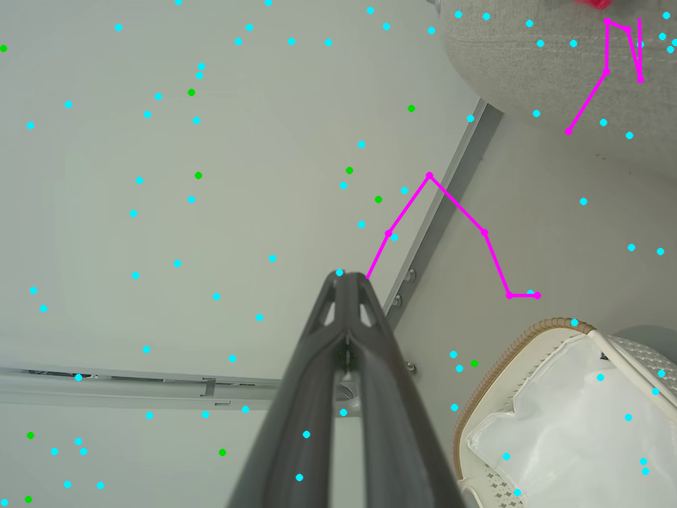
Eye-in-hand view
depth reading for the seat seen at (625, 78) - 19.2 cm
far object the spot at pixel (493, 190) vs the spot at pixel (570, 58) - the spot at pixel (493, 190)
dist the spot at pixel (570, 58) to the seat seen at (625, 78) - 4.2 cm
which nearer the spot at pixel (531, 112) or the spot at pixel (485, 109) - the spot at pixel (531, 112)
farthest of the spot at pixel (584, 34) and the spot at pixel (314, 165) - the spot at pixel (314, 165)
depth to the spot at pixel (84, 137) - 61.4 cm
